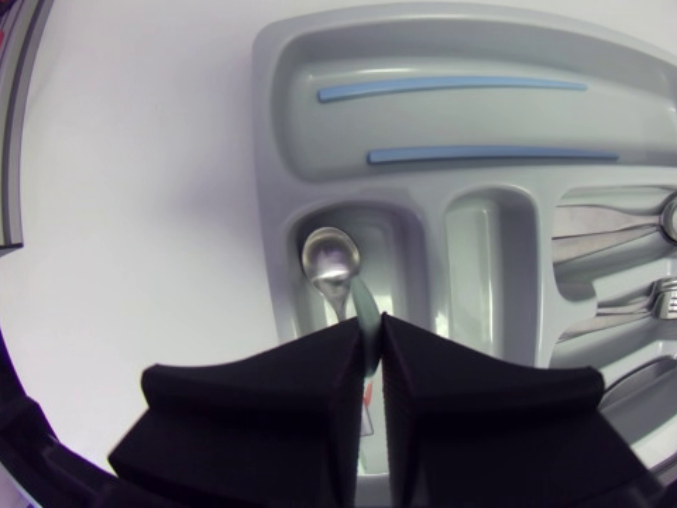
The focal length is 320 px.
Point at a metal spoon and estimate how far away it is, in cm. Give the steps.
Position in the image: (329, 256)
Edge pixels: (314, 285), (357, 253)
Size in pixels = √((357 − 314)² + (285 − 253)²) = 54 px
Actual size ≈ 2.5 cm
Depth = focal length × actual size / size in pixels = 320 × 2.5 / 54 = 14.8 cm
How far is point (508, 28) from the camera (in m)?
0.125
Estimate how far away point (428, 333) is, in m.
0.076
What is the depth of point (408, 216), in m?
0.133
